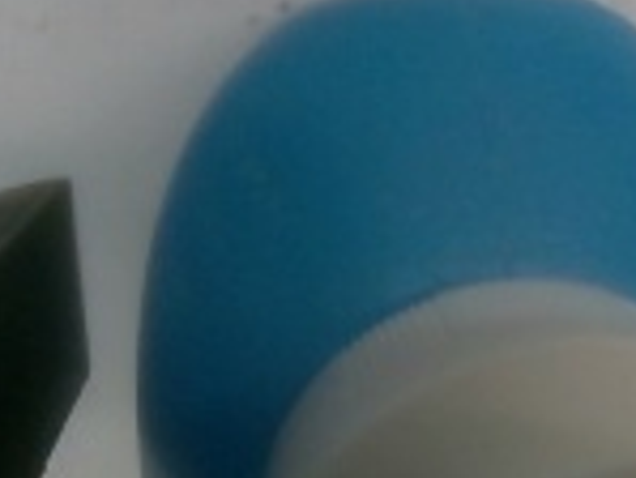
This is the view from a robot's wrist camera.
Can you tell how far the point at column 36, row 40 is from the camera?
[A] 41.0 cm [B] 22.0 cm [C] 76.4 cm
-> B
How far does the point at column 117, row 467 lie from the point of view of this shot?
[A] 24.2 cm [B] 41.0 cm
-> A
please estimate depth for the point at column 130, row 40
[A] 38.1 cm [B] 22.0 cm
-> B
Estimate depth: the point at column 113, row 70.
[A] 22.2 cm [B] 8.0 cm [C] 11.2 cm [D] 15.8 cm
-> A
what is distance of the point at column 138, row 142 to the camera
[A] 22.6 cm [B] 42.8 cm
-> A
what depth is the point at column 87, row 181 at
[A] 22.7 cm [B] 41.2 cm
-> A
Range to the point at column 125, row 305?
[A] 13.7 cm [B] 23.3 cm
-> B
